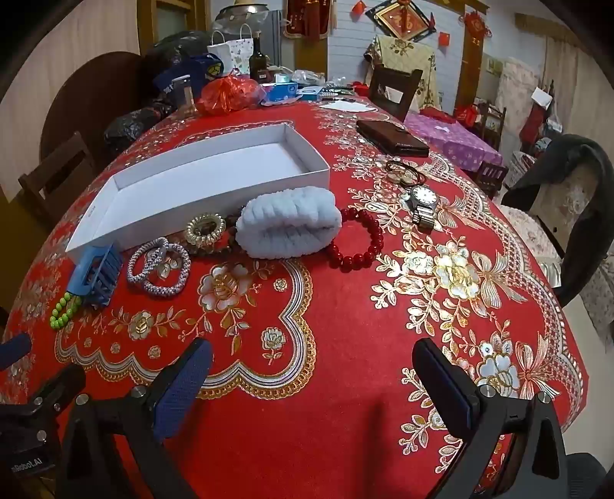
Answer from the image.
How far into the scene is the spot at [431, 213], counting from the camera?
roughly 229 millimetres
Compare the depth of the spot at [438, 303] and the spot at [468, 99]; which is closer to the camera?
the spot at [438, 303]
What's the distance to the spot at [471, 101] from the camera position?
roughly 1952 millimetres
